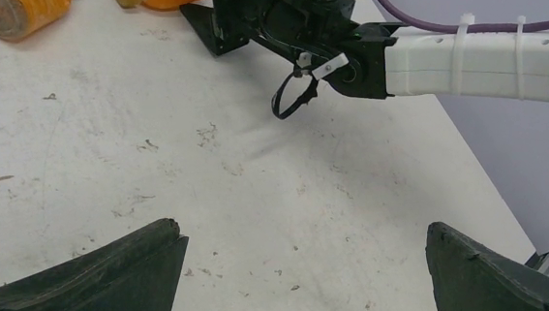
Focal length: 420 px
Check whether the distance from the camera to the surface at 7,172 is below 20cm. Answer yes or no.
no
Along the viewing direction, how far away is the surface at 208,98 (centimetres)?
50.8cm
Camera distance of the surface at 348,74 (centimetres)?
40.2cm
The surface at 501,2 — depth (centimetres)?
72.8cm
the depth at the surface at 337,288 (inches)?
17.9in
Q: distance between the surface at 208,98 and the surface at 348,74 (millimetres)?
181mm
